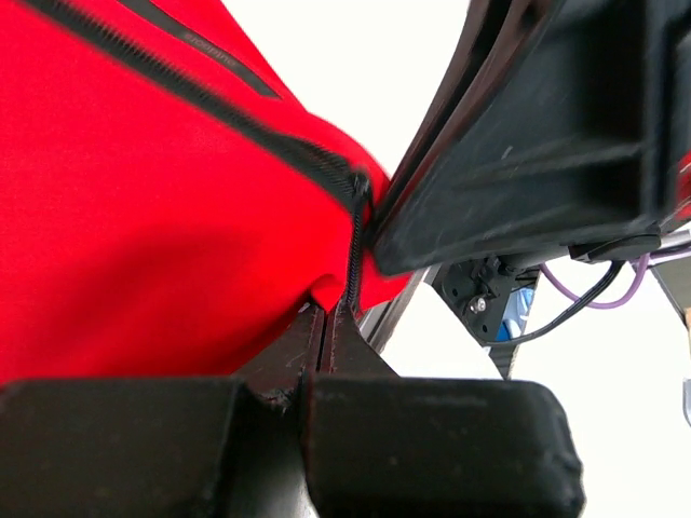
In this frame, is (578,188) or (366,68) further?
(366,68)

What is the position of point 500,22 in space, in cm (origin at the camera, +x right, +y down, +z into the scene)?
(4.3, -6.6, 11.6)

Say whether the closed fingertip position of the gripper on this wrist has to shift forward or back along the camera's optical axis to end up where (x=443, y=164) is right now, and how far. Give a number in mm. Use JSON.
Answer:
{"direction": "back", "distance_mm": 27}

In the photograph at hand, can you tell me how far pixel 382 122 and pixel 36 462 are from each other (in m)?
0.331

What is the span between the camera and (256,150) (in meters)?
0.130

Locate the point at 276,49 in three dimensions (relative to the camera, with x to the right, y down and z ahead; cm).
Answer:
(-4.6, -14.3, 28.2)

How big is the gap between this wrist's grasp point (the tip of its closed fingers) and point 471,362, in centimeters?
20.4

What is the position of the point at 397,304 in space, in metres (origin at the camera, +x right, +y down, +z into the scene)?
(0.036, 0.029, 0.290)

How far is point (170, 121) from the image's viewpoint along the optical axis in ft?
0.407

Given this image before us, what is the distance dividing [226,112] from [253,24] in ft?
0.612

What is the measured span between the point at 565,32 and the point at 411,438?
11.2 centimetres

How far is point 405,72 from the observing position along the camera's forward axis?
0.374 metres

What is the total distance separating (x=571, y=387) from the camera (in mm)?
407

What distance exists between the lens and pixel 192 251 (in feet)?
0.424

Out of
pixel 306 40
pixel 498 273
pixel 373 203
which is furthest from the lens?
pixel 498 273

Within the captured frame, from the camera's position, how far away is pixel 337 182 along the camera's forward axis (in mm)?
136

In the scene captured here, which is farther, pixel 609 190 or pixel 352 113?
pixel 352 113

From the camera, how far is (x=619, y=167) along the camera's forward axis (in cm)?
12.0

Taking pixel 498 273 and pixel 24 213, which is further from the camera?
pixel 498 273

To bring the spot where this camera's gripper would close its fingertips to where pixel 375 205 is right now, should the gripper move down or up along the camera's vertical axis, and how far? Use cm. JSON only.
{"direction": "up", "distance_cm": 3.6}

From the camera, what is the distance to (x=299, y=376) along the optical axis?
3.19 inches

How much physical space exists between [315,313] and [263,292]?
0.018 m

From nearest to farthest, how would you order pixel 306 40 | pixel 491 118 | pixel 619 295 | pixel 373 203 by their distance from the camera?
pixel 491 118 → pixel 373 203 → pixel 306 40 → pixel 619 295

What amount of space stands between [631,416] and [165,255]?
533 millimetres

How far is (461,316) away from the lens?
1.048 feet

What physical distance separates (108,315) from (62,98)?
63 mm

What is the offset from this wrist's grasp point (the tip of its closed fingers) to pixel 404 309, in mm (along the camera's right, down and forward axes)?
(46, 15, 139)
